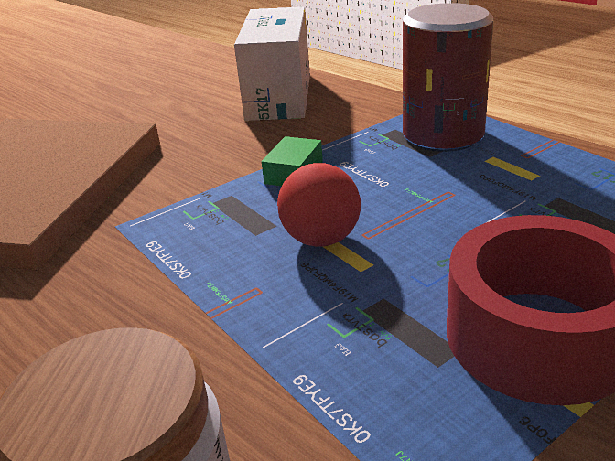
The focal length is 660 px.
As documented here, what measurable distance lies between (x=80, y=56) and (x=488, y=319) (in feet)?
2.407

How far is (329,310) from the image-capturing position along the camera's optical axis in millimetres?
400

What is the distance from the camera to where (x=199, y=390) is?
0.207 meters

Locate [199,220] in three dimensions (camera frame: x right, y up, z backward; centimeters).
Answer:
(-8.1, 0.7, -50.1)

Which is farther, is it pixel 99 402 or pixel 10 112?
pixel 10 112

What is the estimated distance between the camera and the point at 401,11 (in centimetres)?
260.9

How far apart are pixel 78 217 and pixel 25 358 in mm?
143

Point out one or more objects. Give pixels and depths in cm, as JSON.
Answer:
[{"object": "ball", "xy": [318, 204], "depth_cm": 42.3}, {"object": "block", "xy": [289, 158], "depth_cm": 53.3}, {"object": "can", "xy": [446, 75], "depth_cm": 52.9}]

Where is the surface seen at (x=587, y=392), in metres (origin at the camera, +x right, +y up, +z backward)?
(0.138, -0.080, -0.319)

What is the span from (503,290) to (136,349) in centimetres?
24.6

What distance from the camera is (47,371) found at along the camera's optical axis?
8.58 inches

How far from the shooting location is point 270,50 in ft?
2.026

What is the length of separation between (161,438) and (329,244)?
0.266 metres

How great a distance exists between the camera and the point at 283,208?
1.431 feet

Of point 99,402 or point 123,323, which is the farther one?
point 123,323

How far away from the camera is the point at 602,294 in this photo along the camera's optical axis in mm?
364

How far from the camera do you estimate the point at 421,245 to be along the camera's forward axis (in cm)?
45.1

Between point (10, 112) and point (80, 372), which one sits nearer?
point (80, 372)
